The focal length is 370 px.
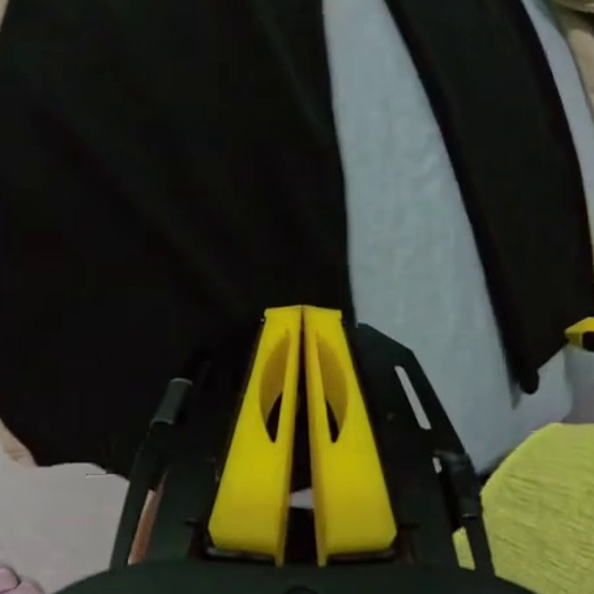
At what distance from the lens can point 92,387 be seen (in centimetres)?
18.8

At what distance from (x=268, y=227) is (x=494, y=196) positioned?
0.227 meters

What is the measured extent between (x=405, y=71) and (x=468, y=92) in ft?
0.240

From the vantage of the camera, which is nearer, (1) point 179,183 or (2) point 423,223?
(1) point 179,183

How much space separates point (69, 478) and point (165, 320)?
0.121 metres

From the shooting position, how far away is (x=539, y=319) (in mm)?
341

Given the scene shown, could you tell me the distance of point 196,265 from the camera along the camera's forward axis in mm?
208

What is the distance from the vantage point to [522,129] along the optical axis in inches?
13.32

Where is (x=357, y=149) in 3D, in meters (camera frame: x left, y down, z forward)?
(-0.044, -0.110, 0.261)

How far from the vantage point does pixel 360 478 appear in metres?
0.069

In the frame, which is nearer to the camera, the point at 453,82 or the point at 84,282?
the point at 84,282

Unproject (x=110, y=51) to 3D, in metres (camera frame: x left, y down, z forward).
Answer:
(0.116, -0.153, 0.183)

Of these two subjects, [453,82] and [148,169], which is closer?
[148,169]

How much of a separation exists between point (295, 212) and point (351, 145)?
0.080m

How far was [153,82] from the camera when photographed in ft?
0.634

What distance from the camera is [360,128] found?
10.36 inches

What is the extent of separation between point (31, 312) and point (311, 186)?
184 mm

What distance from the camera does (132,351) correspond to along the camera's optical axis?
0.645ft

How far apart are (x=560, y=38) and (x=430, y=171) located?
47.7 cm

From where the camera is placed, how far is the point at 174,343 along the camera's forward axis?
20.5cm

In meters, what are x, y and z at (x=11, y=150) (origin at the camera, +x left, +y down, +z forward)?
(0.165, -0.086, 0.166)
